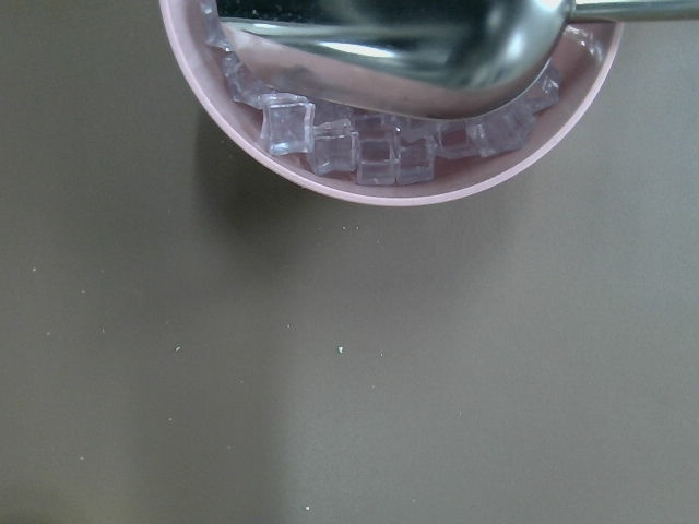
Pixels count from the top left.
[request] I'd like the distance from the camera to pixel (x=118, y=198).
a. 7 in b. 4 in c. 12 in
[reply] c.
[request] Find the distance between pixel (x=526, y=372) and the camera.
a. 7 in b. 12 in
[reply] b.
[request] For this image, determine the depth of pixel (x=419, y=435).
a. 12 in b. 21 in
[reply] a.
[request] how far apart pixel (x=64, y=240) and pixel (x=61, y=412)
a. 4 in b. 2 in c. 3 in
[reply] a.
